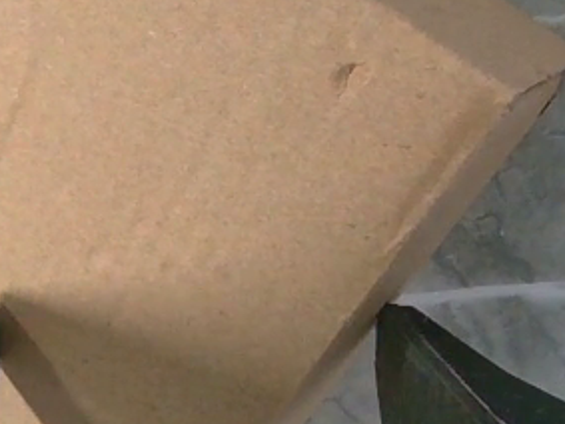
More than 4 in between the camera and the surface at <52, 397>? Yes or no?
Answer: Yes
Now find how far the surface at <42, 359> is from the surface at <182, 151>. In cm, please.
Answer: 5 cm
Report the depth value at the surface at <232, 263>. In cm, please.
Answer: 12 cm
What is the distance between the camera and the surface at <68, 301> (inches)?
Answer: 5 in
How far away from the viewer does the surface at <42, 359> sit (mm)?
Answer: 141 mm
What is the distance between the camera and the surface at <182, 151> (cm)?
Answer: 12 cm
